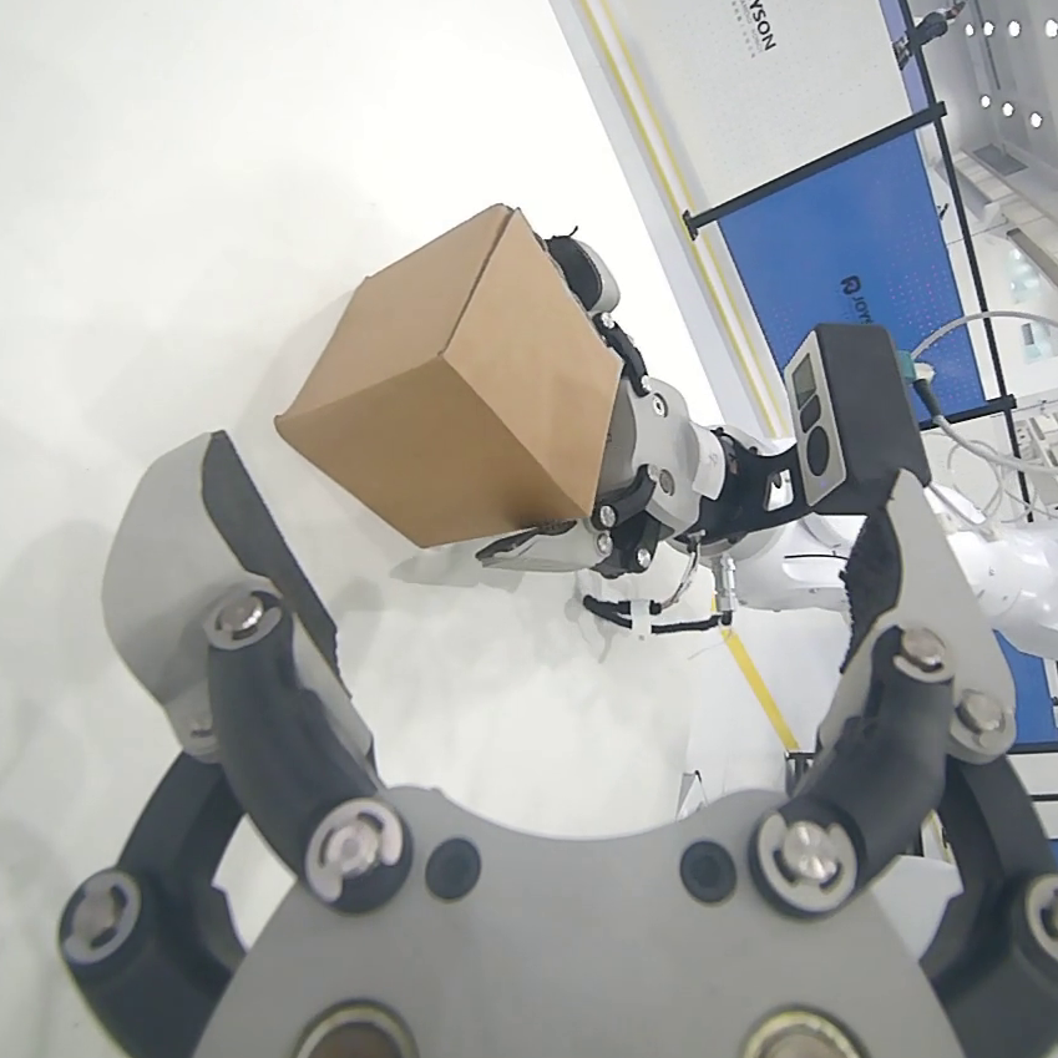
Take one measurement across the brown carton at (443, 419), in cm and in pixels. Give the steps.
True span ≈ 10.8 cm
Endpoints: (342, 487), (588, 323)
Span in the image = √((588 - 342)² + (487 - 323)²) = 296 px
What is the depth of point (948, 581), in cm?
9.7
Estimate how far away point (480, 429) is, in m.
0.18
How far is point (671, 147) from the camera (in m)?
2.85
